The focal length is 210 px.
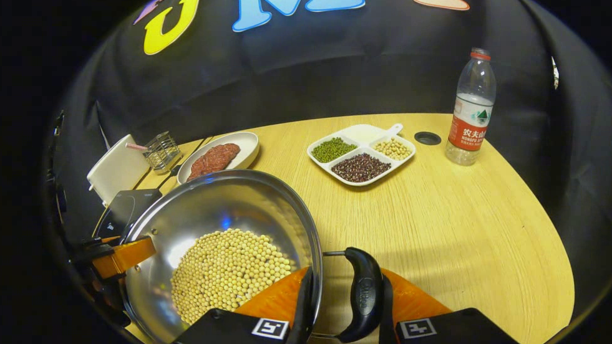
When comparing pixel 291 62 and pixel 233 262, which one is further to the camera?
pixel 291 62

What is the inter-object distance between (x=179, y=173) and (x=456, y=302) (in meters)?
0.542

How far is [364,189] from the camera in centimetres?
27.9

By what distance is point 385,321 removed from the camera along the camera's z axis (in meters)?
0.062

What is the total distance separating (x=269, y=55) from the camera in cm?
46.1

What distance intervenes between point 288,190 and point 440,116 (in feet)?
1.621

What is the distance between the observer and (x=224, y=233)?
9.62 inches

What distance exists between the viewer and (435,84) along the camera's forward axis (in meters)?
0.414

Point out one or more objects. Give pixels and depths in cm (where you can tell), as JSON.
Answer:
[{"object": "water bottle", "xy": [471, 108]}, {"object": "cooktop", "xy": [123, 205]}, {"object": "pot", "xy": [223, 205], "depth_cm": 24.7}]

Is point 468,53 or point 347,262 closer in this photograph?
point 347,262

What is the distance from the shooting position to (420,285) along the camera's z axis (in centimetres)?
14.2

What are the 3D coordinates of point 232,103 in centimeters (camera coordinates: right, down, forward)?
(-24.1, -24.5, 57.9)

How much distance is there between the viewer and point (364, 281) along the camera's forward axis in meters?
0.095

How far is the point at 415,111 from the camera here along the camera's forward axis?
484 millimetres

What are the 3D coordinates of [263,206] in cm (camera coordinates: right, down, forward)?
(-4.8, 4.3, 21.9)

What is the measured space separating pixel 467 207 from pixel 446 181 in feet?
0.209

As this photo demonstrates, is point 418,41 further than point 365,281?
Yes

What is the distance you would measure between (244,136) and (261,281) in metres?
0.403
